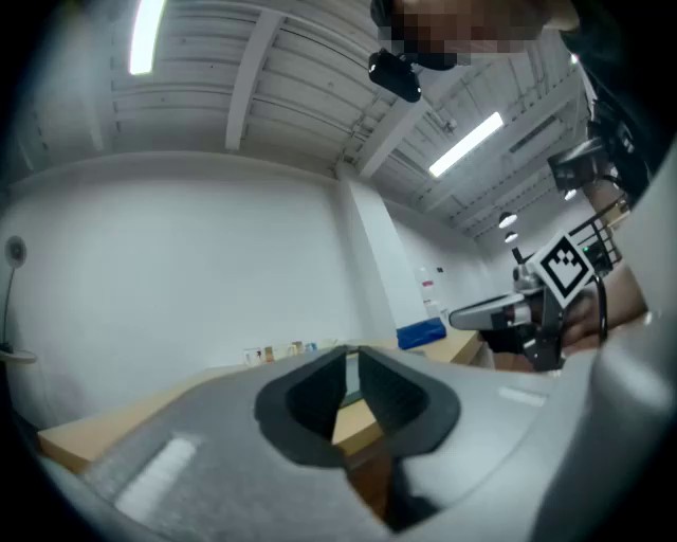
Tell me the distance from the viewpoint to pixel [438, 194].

about 2.86 meters

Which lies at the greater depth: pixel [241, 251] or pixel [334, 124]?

pixel [334, 124]

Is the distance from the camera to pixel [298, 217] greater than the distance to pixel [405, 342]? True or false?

true

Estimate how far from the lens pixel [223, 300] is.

about 0.90 meters

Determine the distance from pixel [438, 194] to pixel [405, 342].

about 3.56 meters

